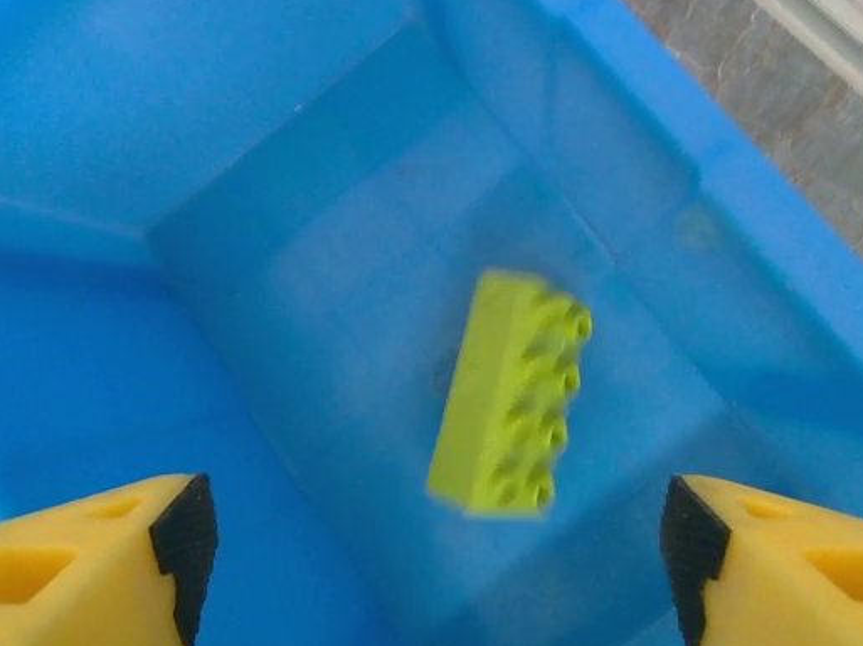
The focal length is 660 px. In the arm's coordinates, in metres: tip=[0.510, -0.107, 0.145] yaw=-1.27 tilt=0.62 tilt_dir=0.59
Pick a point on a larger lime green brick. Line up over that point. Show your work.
Larger lime green brick: pixel (502, 439)
Spot straight below the gripper: (499, 433)
Offset right in the picture ≈ 0.000 m
Offset up in the picture ≈ -0.002 m
Picture right, in the arm's axes = (cos(yaw), sin(yaw)) = (cos(-1.27), sin(-1.27)) = (0.296, -0.955)
Picture up, in the arm's axes = (-sin(yaw), cos(yaw)) = (0.955, 0.296)
Move = offset right · picture right + offset up · picture up = 0.000 · (0.296, -0.955) + (-0.002) · (0.955, 0.296) = (-0.002, -0.001) m
New position = tip + move = (0.510, -0.107) + (-0.002, -0.001) = (0.508, -0.108) m
Length of the move = √((-0.002)² + (-0.001)²) = 0.002 m
Lined up to begin with (within 0.02 m)? 0.002 < 0.02, so yes
